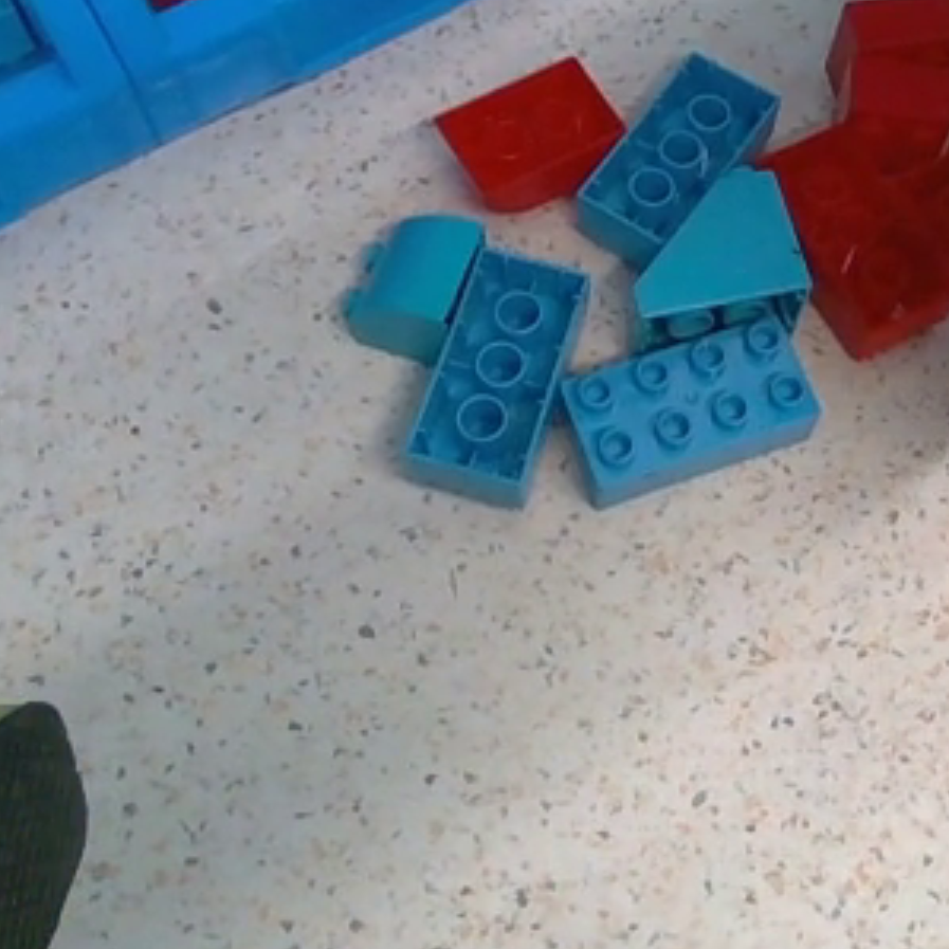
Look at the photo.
What's the grasp width for the light blue brick at pixel [496, 385]?
A: 2 cm B: 3 cm C: 6 cm D: 12 cm
Answer:
B
Report the longest visible dimension of the light blue brick at pixel [496, 385].
A: 7 cm B: 4 cm
Answer:
A
If I'm looking through this camera, how far away is the light blue brick at pixel [496, 385]?
A: 12 cm B: 32 cm C: 20 cm
Answer:
B
